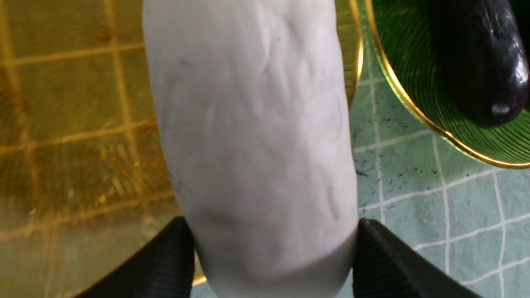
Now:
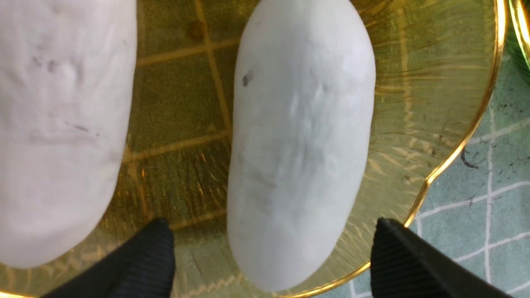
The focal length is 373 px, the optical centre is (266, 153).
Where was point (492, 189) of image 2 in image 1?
[384, 198]
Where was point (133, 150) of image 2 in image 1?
[32, 140]
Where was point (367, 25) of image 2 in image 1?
hidden
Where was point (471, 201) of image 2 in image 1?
[364, 208]
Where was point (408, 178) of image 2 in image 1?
hidden
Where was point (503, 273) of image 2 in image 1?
hidden
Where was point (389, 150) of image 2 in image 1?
hidden
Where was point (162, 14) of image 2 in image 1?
[69, 19]
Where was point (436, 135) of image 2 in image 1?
hidden
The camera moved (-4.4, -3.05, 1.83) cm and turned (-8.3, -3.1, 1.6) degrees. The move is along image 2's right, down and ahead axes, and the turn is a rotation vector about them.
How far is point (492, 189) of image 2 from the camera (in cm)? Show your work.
In image 1: (384, 198)
Lens distortion: small
Without the rotation = (384, 198) rotated by (8.3, 3.1, -1.6) degrees = (406, 140)
Disparity in x = 406 - 492 = -86 px
Pixels from centre = 406 - 266 = 140 px
Depth = (focal length · move right - pixels from centre · move ahead) / disparity = (373 · (-4.4) - 140 · 1.83) / (-86) = (-1641.2 - 256.2) / (-86) = -1897.4 / (-86) = 22.1 cm
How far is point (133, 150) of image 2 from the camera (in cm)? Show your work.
In image 1: (32, 140)
Lens distortion: small
Without the rotation = (32, 140) rotated by (8.3, 3.1, -1.6) degrees = (55, 93)
Disparity in x = 55 - 133 = -78 px
Pixels from centre = 55 - 266 = -211 px
Depth = (focal length · move right - pixels from centre · move ahead) / disparity = (373 · (-4.4) - (-211) · 1.83) / (-78) = (-1641.2 - (-386.13)) / (-78) = -1255.07 / (-78) = 16.1 cm
